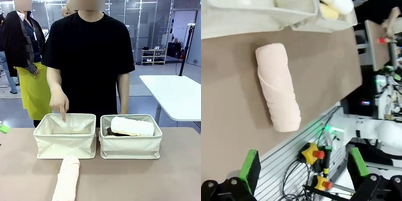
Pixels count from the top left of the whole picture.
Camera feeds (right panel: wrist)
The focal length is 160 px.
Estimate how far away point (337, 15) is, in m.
0.535
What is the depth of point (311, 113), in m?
0.543
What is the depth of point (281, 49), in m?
0.344
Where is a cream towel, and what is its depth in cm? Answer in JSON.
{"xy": [277, 90], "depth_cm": 35.8}
